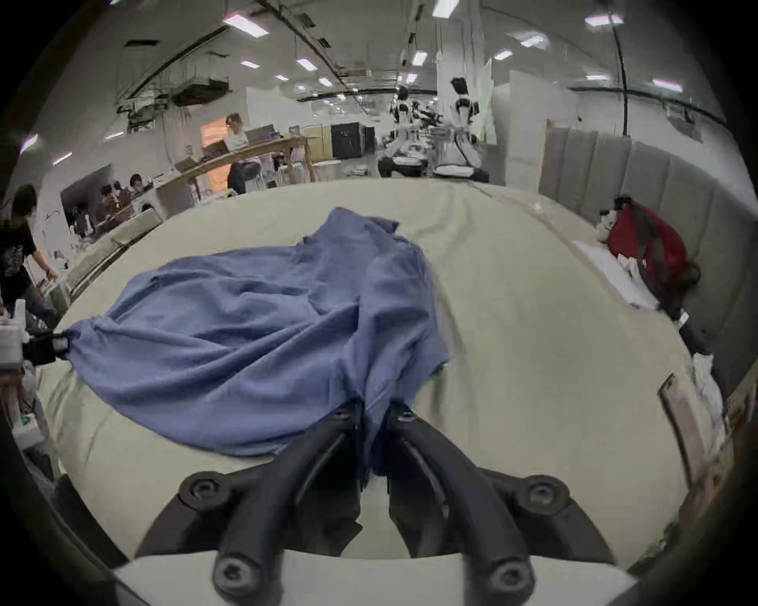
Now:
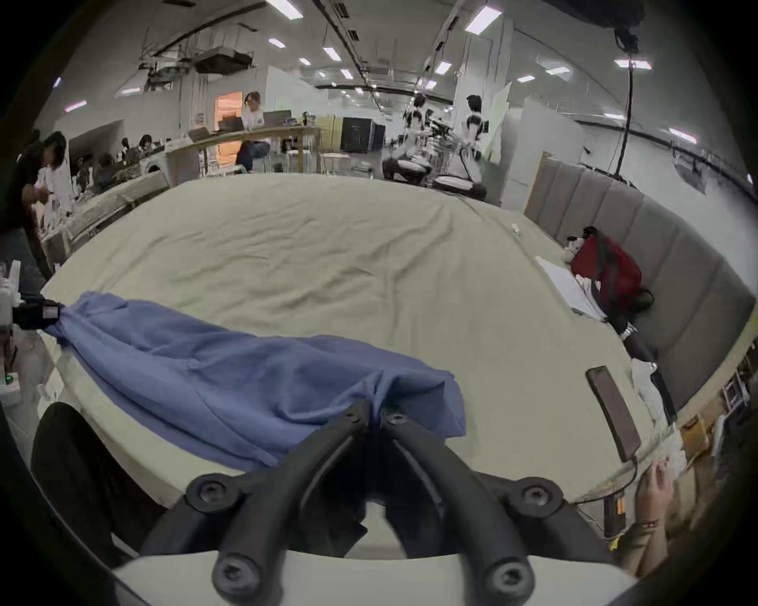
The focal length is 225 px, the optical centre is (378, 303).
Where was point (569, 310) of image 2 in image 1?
[626, 305]
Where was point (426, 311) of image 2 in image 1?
[470, 355]
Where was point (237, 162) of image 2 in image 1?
[228, 187]
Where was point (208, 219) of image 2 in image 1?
[185, 256]
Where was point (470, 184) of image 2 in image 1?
[471, 169]
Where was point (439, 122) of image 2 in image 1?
[427, 110]
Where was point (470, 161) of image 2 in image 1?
[467, 146]
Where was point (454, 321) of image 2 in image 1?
[512, 364]
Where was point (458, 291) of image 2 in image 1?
[506, 310]
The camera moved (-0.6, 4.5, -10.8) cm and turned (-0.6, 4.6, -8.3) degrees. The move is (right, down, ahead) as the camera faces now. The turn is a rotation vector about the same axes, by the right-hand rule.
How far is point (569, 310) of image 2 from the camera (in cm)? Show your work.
In image 1: (626, 305)
Lens distortion: too large to triangulate
Estimated depth: about 35.9 cm
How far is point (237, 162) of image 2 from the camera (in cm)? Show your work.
In image 1: (228, 187)
Lens distortion: too large to triangulate
Estimated depth: about 197.2 cm
